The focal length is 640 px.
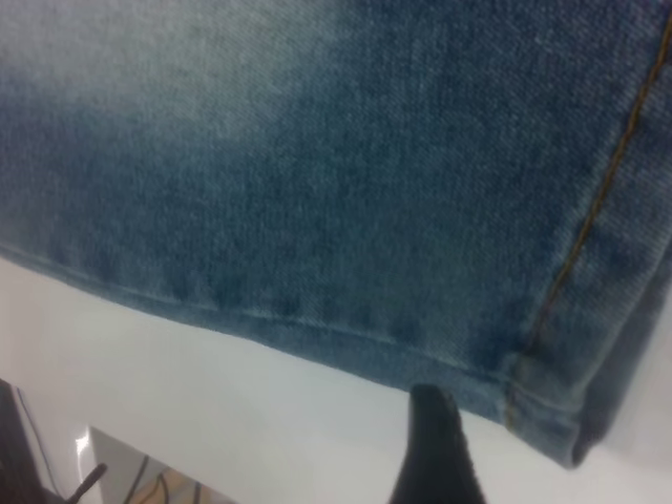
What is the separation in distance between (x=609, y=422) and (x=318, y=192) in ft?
0.30

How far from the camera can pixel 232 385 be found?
0.22m

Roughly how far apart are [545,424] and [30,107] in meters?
0.19

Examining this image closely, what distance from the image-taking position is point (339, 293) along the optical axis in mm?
176

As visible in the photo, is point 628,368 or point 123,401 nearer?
point 628,368

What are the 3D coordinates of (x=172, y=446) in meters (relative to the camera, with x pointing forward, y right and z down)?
(0.253, -0.062, 0.074)

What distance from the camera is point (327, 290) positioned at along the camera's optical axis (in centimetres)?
17.8

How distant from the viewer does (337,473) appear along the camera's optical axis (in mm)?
211

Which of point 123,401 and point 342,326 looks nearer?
point 342,326

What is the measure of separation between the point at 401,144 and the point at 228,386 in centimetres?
11.5

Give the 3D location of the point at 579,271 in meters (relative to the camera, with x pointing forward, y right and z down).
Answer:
(0.140, 0.054, 0.003)

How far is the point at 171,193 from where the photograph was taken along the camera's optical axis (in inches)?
7.74

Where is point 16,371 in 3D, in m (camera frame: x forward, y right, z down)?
(0.298, -0.145, 0.052)

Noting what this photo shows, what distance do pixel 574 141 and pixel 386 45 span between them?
1.83 inches

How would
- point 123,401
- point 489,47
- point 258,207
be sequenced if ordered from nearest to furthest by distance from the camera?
point 489,47, point 258,207, point 123,401

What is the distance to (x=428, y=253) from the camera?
15.9cm

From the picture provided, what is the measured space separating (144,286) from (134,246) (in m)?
0.01

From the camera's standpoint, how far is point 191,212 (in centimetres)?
19.5

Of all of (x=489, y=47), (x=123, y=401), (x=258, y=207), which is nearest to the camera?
(x=489, y=47)

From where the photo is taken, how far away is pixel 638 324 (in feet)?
0.47

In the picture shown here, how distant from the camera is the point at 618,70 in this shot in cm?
12.5

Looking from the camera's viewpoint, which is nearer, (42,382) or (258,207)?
(258,207)
